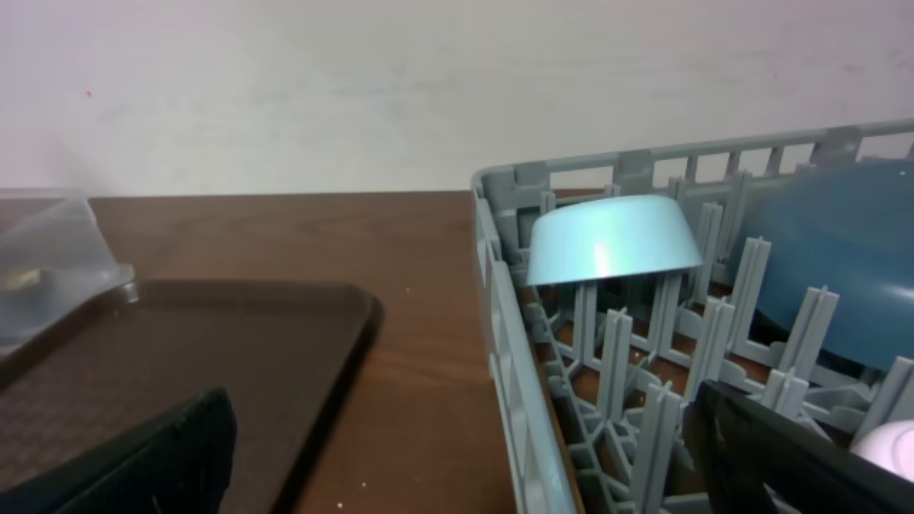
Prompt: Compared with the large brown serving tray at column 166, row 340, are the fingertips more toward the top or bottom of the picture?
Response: bottom

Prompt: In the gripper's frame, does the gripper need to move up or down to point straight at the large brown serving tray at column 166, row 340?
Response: down

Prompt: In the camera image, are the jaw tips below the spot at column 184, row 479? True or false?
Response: false

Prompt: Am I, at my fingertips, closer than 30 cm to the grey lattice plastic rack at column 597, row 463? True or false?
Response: true

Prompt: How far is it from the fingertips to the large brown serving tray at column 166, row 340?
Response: 40.8 cm

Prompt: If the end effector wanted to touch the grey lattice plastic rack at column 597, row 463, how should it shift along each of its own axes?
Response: right 7.8 cm, down 13.6 cm and forward 11.0 cm

